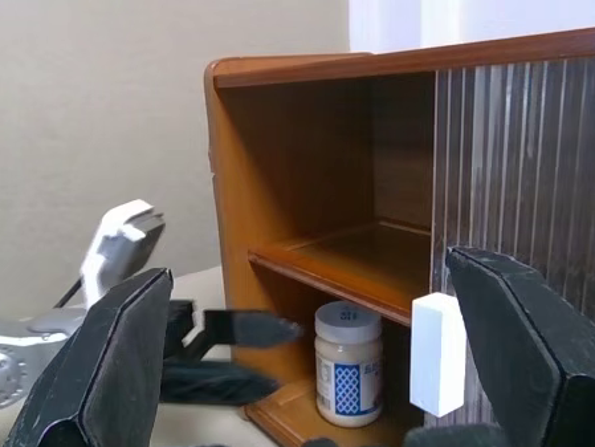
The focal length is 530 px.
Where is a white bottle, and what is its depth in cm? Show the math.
Pixel: (349, 349)
Edge pixels: (317, 364), (380, 364)
Span in pixels = 380 - 317 = 63 px
Actual span ≈ 4.9 cm
Distance = focal length · actual span / span in pixels = 530 · 4.9 / 63 = 41.2 cm
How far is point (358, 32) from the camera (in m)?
0.907
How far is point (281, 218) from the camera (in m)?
0.451
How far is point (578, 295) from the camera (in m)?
0.232
